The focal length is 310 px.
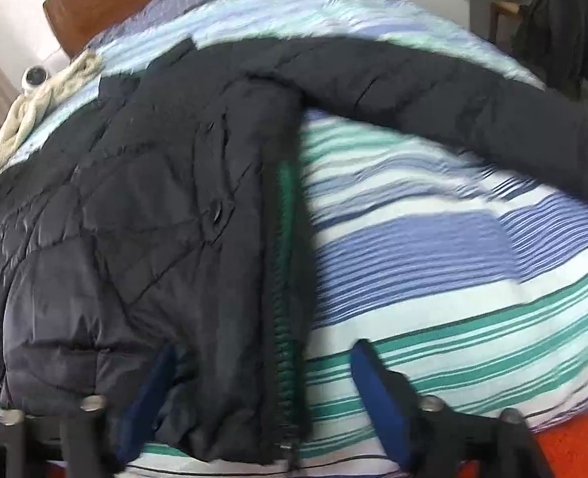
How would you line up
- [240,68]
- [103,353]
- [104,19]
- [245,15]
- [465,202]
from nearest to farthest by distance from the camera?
1. [103,353]
2. [465,202]
3. [240,68]
4. [245,15]
5. [104,19]

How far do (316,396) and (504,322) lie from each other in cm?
10.5

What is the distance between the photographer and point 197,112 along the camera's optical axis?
0.905ft

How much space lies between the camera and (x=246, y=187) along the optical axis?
0.150m

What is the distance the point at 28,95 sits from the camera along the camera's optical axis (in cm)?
69.3

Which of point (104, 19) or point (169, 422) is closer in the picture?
point (169, 422)

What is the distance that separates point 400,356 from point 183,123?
0.881 ft

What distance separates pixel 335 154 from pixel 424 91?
0.368 feet

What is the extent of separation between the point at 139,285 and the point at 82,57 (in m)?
1.129

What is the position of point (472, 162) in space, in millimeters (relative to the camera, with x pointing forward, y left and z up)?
(215, -147, 64)

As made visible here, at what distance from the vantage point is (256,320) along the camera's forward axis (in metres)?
0.104

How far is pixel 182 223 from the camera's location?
0.182 meters

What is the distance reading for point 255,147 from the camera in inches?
7.61

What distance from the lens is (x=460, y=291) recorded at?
143 millimetres

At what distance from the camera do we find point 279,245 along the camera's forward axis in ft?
0.415

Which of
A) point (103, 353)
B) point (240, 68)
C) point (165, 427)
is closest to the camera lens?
point (165, 427)

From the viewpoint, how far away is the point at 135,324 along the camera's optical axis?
0.140 m

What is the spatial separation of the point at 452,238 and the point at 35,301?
28.1cm

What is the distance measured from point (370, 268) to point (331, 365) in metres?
0.056

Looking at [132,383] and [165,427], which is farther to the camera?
[165,427]

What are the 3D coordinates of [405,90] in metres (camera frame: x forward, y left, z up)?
(0.246, -0.106, 0.137)

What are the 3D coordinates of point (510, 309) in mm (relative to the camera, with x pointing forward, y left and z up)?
(131, -118, -35)

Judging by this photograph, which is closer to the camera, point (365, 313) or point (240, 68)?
point (365, 313)
